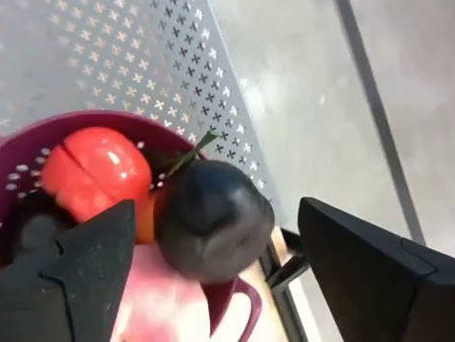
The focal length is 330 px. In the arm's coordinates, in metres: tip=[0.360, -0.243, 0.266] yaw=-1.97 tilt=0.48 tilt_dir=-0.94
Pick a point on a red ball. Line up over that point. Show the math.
Red ball: pixel (93, 172)
Spot straight below the gripper: (203, 208)
Gap right in the image ~ -0.046 m
Gap up in the image ~ 0.015 m
Image right, in the arm's axes = (cos(yaw), sin(yaw)) = (cos(-1.97), sin(-1.97)) = (-0.389, -0.921)
Image up, in the arm's axes = (-sin(yaw), cos(yaw)) = (0.921, -0.389)
Move = gap right * image right + gap up * image up = -0.046 * (-0.389, -0.921) + 0.015 * (0.921, -0.389) = (0.032, 0.037) m
Target = tip + move = (0.360, -0.243) + (0.032, 0.037) = (0.392, -0.206) m
Length of the move = sqrt(0.032**2 + 0.037**2) = 0.049 m
Already lined up (within 0.02 m)? 0.049 >= 0.02, so no
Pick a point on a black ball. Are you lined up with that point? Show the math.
Black ball: pixel (211, 222)
Spot straight below the gripper: (203, 208)
Gap right in the image ~ 0.003 m
Gap up in the image ~ -0.005 m
Image right, in the arm's axes = (cos(yaw), sin(yaw)) = (cos(-1.97), sin(-1.97)) = (-0.389, -0.921)
Image up, in the arm's axes = (-sin(yaw), cos(yaw)) = (0.921, -0.389)
Move = gap right * image right + gap up * image up = 0.003 * (-0.389, -0.921) + (-0.005) * (0.921, -0.389) = (-0.006, -0.001) m
Target = tip + move = (0.360, -0.243) + (-0.006, -0.001) = (0.354, -0.244) m
Length of the move = sqrt((-0.006)**2 + (-0.001)**2) = 0.006 m
Lined up (within 0.02 m)? 0.006 < 0.02, so yes
